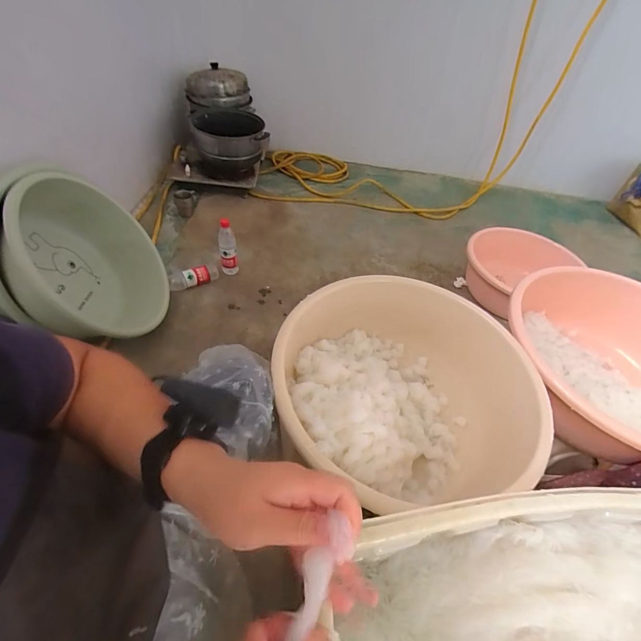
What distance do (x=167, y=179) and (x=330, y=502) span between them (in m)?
1.708

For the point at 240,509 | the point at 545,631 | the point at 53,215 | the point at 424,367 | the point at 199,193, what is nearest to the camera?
the point at 240,509

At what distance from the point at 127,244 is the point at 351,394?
3.041 feet

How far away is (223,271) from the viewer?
130.8 centimetres

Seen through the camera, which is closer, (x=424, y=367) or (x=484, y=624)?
(x=484, y=624)

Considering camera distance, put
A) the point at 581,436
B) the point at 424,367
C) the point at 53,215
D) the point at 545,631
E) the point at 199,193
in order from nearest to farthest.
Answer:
1. the point at 545,631
2. the point at 581,436
3. the point at 424,367
4. the point at 53,215
5. the point at 199,193

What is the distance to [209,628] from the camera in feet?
1.305

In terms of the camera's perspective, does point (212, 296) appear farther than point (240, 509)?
Yes

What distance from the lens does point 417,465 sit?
63.3cm

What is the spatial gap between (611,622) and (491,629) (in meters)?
0.143

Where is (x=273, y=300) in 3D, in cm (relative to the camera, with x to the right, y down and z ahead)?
(-17.1, -7.3, 127.0)

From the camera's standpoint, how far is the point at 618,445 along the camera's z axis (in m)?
0.604

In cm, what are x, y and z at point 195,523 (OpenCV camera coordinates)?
(-15.8, 25.6, 44.2)

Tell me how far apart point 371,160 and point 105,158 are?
1441 mm

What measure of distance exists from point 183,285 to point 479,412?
998 mm

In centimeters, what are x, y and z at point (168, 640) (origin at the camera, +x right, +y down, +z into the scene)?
(-14.5, 30.5, 33.4)

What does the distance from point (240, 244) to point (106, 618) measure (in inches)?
54.40

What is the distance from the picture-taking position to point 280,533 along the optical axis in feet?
0.787

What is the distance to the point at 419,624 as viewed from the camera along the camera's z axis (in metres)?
0.414

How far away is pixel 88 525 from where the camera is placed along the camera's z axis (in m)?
0.243

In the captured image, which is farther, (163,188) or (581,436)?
(163,188)

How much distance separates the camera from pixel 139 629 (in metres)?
0.244

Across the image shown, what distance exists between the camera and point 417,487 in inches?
24.24
